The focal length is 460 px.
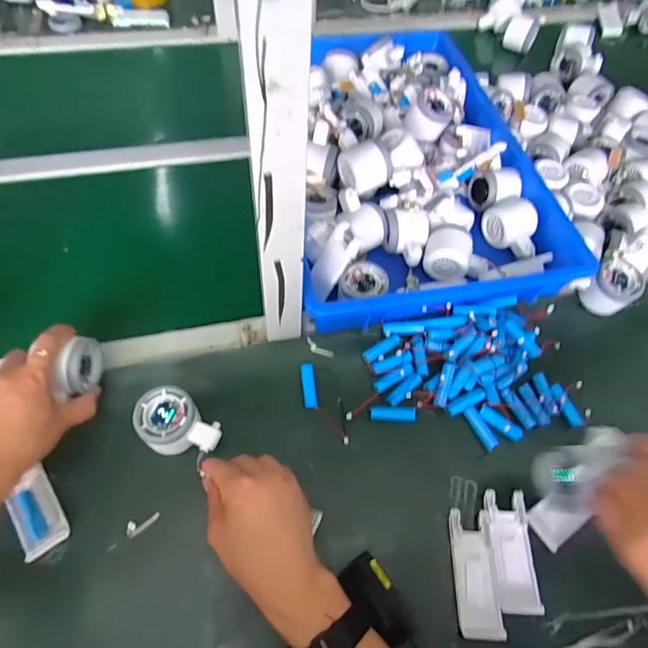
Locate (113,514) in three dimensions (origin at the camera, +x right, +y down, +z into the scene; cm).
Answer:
(-21.0, 19.0, 45.6)

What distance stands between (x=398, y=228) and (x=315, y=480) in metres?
0.334

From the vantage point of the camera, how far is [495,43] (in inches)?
40.52

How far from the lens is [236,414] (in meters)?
0.510

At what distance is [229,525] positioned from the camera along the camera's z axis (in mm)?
370

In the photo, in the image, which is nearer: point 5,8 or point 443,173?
point 443,173

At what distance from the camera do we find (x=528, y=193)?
656mm

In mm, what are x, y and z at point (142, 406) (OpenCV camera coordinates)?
(-180, 82, 454)

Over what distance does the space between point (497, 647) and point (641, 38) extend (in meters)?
1.371

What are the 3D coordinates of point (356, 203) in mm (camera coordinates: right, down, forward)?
(43, -158, 600)

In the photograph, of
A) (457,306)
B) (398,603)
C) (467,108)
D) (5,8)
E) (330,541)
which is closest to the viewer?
(398,603)

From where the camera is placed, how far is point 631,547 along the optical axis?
0.307 metres

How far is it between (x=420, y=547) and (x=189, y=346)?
0.329 metres

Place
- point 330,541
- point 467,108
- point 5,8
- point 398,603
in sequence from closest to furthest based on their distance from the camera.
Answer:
point 398,603 < point 330,541 < point 467,108 < point 5,8

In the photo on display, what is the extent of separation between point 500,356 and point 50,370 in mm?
471

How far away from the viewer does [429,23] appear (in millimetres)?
1023

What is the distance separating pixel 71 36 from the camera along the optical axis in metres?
0.903

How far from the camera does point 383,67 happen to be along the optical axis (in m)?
0.784

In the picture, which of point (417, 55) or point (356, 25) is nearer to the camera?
point (417, 55)

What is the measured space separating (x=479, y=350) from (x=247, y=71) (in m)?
0.386

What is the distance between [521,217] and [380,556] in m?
0.468

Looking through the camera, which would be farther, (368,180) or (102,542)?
(368,180)

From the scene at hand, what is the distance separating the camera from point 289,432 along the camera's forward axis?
0.505 m
